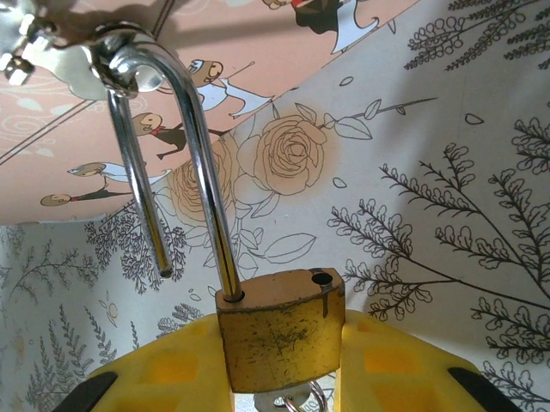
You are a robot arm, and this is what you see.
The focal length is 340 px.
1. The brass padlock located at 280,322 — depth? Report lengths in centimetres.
Somewhere near 7.7 cm.
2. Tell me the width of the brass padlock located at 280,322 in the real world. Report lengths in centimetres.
Around 3.0 cm, I'd say.
